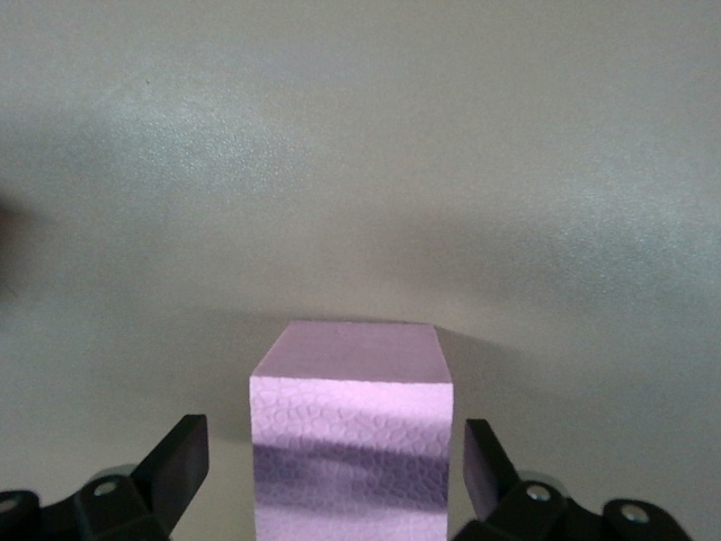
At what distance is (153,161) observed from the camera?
0.584 feet

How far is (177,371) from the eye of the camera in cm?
19.3

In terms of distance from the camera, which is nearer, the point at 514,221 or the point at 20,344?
the point at 514,221

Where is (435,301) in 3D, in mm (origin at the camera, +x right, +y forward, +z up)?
(29, 180, -11)

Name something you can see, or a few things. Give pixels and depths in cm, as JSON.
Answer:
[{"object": "pink block", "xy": [349, 434], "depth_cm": 12.6}]

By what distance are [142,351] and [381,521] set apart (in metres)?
0.13

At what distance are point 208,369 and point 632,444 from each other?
18.6 centimetres

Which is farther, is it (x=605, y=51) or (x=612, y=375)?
(x=612, y=375)

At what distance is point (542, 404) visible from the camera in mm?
185

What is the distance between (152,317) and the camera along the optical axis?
0.19m

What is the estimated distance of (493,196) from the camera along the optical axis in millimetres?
172

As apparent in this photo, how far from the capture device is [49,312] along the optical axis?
0.632ft

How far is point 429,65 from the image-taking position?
0.17 meters

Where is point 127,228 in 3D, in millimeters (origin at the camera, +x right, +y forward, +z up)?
(-100, 184, 20)

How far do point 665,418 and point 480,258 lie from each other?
0.10 meters

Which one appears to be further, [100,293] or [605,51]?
[100,293]

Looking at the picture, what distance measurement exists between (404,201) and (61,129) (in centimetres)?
14.4

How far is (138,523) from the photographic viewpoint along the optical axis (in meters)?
0.09
